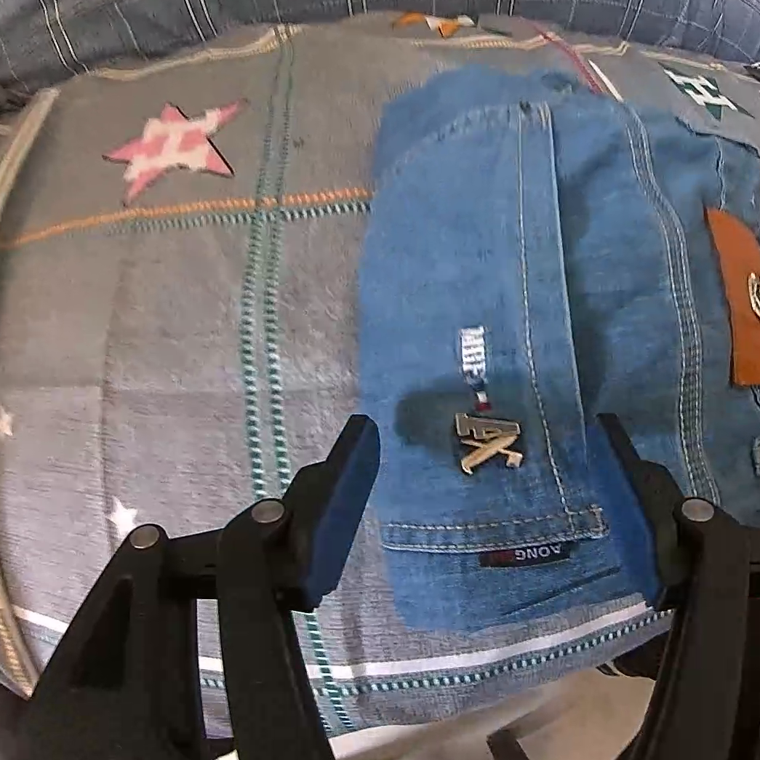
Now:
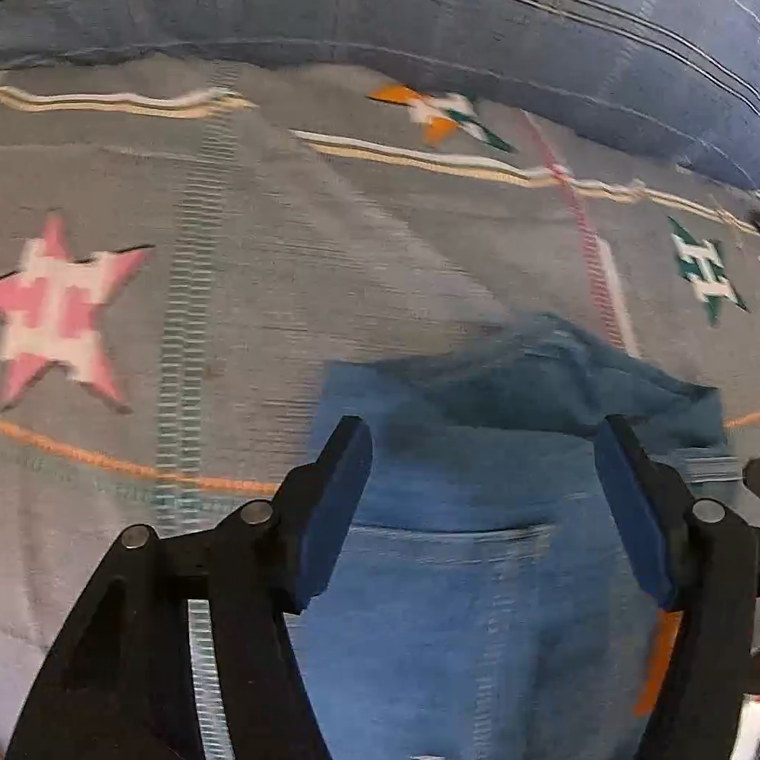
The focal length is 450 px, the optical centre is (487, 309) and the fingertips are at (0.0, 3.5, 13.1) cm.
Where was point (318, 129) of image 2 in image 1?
[359, 35]
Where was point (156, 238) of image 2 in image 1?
[249, 95]
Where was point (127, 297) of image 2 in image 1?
[229, 125]
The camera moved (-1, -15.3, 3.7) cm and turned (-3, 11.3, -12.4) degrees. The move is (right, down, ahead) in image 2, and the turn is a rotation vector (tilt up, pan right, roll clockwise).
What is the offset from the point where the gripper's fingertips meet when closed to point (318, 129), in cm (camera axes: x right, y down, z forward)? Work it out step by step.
Same point in image 1: (359, 35)
Lens distortion: too large to triangulate
Depth by eye ≈ 23.4 cm
Right of the camera ≈ -9.9 cm
Down from the camera ≈ -10.5 cm
From the fingertips = (right, down, depth) − fingertips = (-9.9, -10.5, 23.4) − (0.0, 3.5, 13.1) = (-9.9, -14.0, 10.3) cm
Between the fingers? no
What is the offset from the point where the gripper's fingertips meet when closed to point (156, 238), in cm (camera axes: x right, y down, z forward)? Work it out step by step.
Same point in image 1: (249, 95)
Lens distortion: too large to triangulate
Depth by eye ≈ 16.6 cm
Right of the camera ≈ -15.5 cm
Down from the camera ≈ -3.3 cm
From the fingertips = (right, down, depth) − fingertips = (-15.5, -3.3, 16.6) − (0.0, 3.5, 13.1) = (-15.5, -6.8, 3.5) cm
Between the fingers? no
